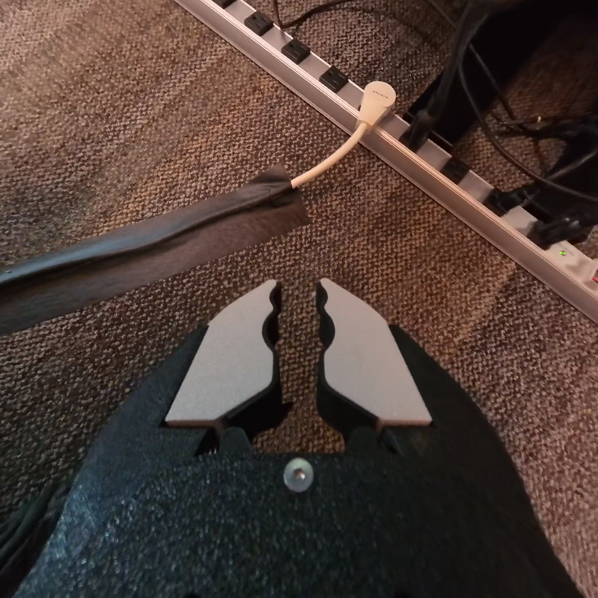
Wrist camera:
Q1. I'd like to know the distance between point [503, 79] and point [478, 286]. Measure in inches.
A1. approx 11.4 inches

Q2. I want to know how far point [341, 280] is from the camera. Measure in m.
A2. Somewhere near 0.311 metres.

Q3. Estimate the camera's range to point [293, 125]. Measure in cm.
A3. 34.5 centimetres.

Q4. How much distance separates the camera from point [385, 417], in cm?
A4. Looks like 6.4 centimetres.

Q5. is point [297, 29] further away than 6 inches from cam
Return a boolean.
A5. true

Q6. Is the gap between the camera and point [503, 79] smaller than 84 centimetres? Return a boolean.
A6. true

